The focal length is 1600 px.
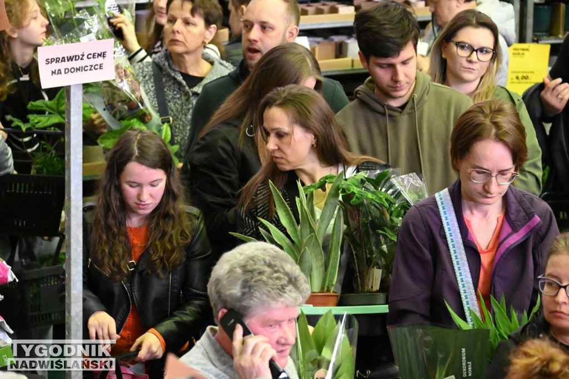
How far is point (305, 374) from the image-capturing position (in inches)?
162

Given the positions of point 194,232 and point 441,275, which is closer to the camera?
point 441,275

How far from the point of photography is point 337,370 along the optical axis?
158 inches

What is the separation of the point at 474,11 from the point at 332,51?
412 cm

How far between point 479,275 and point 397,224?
20.0 inches

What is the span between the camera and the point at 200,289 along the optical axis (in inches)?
228

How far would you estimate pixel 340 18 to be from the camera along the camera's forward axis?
36.7 ft

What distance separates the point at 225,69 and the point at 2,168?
2.27 metres

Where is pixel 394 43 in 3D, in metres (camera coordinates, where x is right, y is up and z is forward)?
(0.42, 0.55, 6.02)

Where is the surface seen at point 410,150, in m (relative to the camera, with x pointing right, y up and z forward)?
(0.50, 0.15, 6.32)

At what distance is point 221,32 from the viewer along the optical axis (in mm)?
10492

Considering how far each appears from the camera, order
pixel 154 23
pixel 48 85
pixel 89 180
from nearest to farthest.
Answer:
pixel 48 85 → pixel 89 180 → pixel 154 23

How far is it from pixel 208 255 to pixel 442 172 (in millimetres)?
1012

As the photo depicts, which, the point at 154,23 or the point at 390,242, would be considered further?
the point at 154,23

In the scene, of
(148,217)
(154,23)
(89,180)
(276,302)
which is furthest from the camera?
(154,23)

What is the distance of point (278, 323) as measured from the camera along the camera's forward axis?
372 cm

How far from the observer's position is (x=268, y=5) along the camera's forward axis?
749 cm

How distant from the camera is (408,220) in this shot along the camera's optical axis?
4840 mm

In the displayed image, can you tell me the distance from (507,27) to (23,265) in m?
3.40

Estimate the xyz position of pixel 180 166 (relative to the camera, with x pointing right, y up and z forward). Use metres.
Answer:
(-0.48, 0.10, 7.35)

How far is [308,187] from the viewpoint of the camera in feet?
17.5

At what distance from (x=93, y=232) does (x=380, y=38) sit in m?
1.32

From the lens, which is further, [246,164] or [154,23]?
[154,23]
